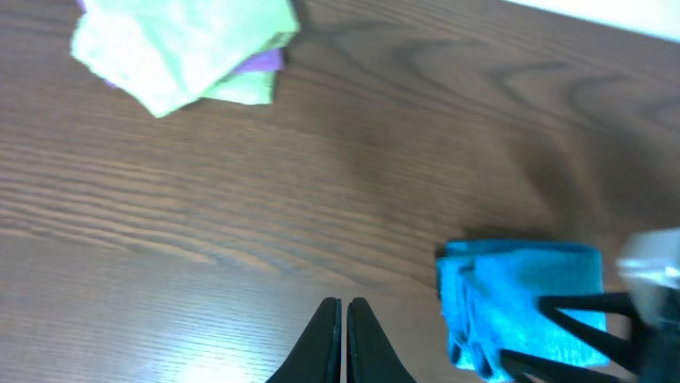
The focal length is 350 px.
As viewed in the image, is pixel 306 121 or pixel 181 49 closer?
pixel 181 49

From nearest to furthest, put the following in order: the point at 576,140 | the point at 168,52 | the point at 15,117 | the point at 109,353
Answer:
the point at 168,52
the point at 109,353
the point at 15,117
the point at 576,140

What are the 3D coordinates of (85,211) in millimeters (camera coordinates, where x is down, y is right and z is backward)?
(18, -234, -317)

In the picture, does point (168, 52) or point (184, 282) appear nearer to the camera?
point (168, 52)

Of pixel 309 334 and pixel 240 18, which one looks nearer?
pixel 309 334

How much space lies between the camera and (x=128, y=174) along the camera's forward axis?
327 mm

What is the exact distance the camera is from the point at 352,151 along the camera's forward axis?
359 mm

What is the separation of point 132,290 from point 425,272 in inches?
10.83

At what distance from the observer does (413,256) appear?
13.73 inches

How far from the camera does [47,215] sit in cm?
31.3

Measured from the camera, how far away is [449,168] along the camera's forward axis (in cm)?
36.9

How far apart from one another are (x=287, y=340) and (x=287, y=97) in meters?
0.238

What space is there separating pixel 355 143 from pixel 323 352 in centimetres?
30.7

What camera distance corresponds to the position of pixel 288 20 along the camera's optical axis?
287mm

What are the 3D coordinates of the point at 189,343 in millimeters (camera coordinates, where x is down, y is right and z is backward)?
(137, -135, -311)

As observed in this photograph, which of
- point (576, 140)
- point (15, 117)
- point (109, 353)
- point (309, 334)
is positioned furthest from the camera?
point (576, 140)

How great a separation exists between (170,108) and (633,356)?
399mm

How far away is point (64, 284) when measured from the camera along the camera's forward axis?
12.04 inches

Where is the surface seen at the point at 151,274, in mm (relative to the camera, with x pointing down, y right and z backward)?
(76, -172, -316)

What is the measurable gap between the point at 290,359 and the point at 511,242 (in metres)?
0.354

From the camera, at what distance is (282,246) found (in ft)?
1.098

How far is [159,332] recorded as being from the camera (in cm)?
30.9

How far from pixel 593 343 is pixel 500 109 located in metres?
0.245
